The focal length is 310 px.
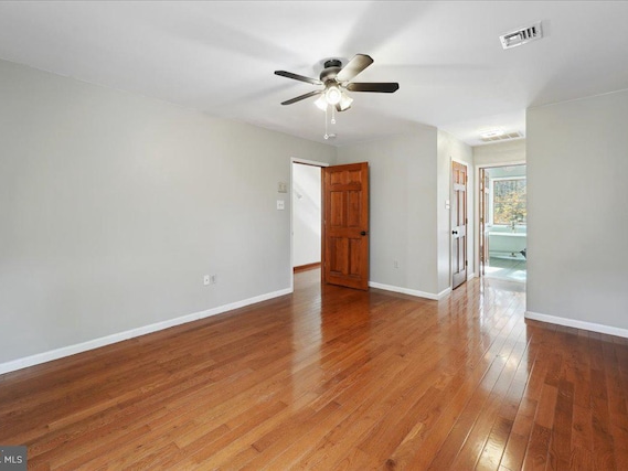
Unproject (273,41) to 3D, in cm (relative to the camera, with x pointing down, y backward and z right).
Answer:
(-140, -225, -30)

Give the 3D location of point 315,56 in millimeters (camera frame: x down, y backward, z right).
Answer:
(-1419, -2484, 5)

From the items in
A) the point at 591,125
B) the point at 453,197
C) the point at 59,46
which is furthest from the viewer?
the point at 453,197

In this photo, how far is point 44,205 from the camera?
2.63 metres

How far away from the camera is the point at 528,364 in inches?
107

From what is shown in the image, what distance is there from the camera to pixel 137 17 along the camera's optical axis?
196 centimetres

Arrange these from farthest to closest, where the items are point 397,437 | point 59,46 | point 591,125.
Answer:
point 591,125, point 59,46, point 397,437

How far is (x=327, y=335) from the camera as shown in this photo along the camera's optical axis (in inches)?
130

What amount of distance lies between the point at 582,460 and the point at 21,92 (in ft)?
14.9

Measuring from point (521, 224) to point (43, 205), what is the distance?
1018 centimetres

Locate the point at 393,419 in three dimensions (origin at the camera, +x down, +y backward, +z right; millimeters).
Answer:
(1157, -1985, 495)

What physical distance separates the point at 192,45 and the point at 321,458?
9.30 ft

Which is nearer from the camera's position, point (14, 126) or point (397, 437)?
point (397, 437)

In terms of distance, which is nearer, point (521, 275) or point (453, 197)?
point (453, 197)

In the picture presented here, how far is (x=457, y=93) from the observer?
3266 millimetres

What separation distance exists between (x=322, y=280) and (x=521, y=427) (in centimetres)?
409

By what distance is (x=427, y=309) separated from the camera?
421cm

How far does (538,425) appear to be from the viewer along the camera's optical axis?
1.95 m

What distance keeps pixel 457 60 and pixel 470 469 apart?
281 cm

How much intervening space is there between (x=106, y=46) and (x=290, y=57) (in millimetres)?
1386

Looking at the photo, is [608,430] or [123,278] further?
[123,278]

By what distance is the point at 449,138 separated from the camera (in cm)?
499

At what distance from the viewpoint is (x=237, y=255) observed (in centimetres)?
421
